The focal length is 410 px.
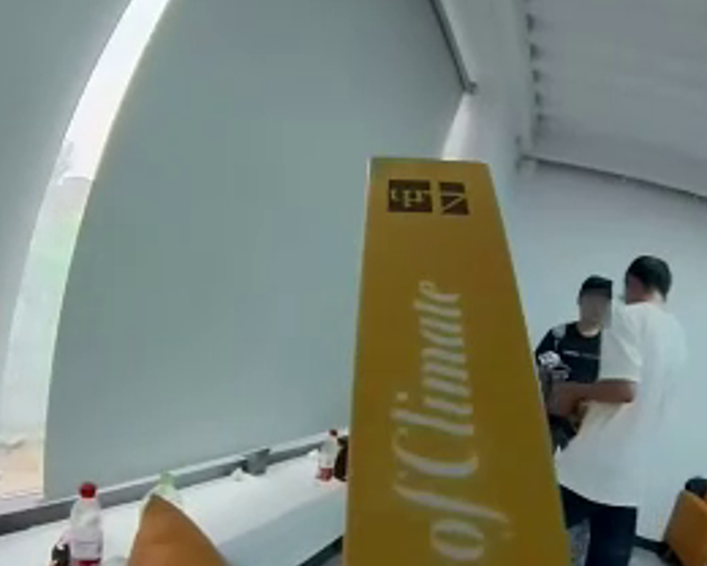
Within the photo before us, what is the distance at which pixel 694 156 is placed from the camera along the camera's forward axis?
2334 millimetres

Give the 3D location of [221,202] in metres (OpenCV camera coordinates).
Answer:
(-0.333, -0.208, 1.059)

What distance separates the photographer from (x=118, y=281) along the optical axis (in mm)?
836

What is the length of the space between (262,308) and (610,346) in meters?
1.073

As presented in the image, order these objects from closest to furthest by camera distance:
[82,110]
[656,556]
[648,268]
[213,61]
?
[82,110]
[213,61]
[648,268]
[656,556]

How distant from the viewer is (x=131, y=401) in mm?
892

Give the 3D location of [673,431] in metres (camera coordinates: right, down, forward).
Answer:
(2.208, 0.933, 2.189)

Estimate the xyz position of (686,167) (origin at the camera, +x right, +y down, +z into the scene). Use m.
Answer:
(2.327, -0.967, 2.442)

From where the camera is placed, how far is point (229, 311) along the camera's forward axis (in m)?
1.147

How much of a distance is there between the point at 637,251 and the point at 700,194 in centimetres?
63.4

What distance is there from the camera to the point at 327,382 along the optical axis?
5.620 ft

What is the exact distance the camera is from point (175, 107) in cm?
88.6

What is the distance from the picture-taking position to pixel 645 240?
256.0 cm

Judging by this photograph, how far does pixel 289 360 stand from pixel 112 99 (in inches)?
37.86

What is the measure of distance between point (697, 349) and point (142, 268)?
3.163 meters

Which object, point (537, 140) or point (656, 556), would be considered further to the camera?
point (537, 140)

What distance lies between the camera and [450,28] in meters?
1.911

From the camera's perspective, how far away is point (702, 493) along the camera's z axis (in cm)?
190.1

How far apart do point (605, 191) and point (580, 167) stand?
269mm

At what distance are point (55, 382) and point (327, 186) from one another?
3.315 ft

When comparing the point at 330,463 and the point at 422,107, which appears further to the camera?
the point at 422,107

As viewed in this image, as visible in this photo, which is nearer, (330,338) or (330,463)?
(330,463)

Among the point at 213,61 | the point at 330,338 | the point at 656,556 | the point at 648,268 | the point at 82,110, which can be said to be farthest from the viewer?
the point at 656,556
